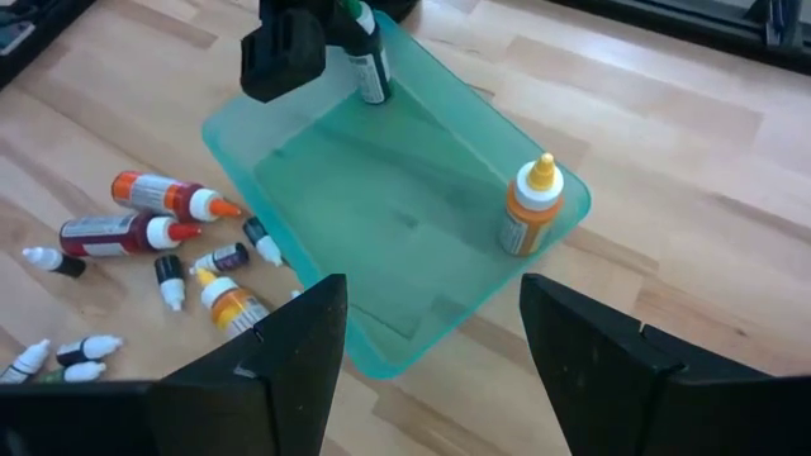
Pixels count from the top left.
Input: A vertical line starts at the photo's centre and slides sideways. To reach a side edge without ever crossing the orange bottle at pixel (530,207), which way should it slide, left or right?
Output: left
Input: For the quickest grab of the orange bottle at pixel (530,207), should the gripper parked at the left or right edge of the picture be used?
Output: right
